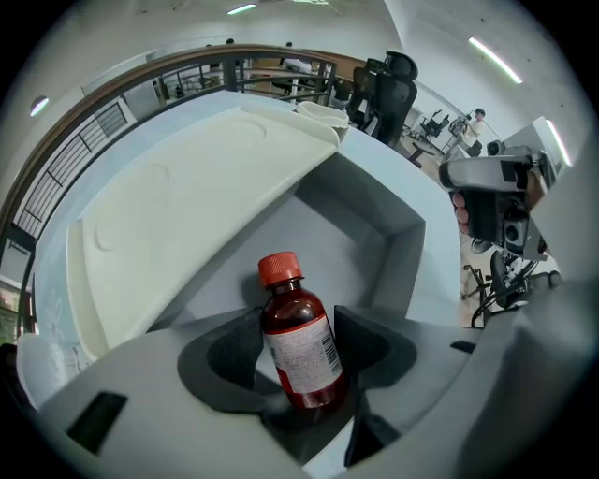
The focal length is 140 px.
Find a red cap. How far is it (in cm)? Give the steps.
Location: (280, 268)
Edge pixels: (258, 274), (299, 263)
Size in the image = √((299 - 258)² + (274 - 263)²) = 42 px
Actual size ≈ 2.8 cm
Depth = focal length · actual size / size in the image = 140 · 2.8 / 42 = 9.3 cm
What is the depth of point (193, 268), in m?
0.06
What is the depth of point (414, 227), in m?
0.13
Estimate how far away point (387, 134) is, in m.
0.84
